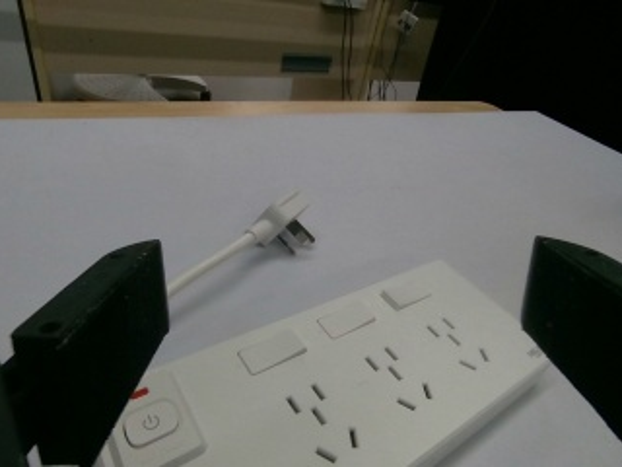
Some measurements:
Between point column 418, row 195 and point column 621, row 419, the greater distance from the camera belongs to point column 418, row 195.
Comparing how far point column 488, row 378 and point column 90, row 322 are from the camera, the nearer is point column 90, row 322.
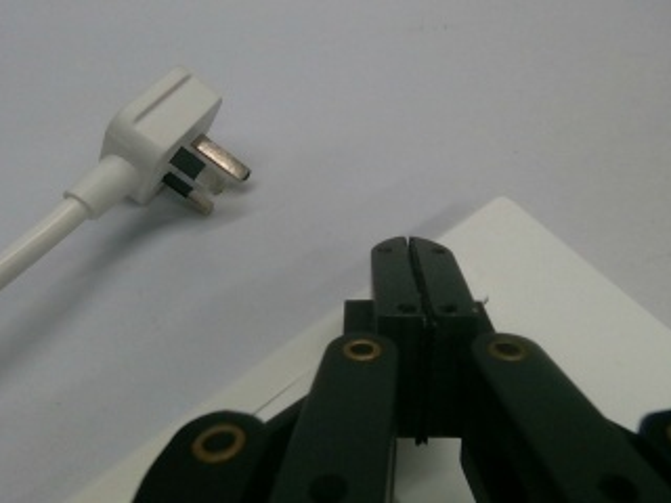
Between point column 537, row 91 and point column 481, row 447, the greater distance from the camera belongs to point column 537, row 91.
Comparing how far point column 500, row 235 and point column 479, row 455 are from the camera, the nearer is point column 479, row 455.
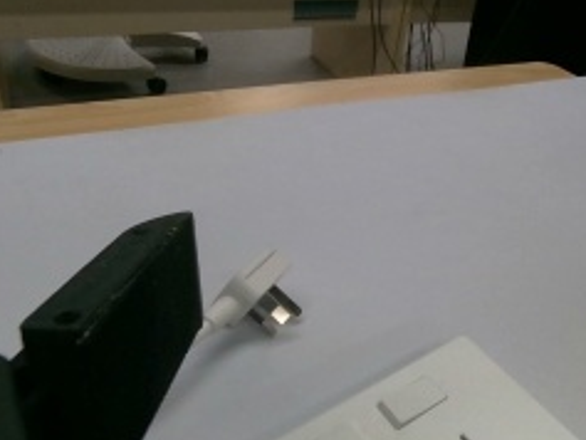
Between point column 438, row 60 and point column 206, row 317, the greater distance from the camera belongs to point column 438, row 60.
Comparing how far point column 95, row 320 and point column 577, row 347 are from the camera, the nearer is point column 95, row 320.
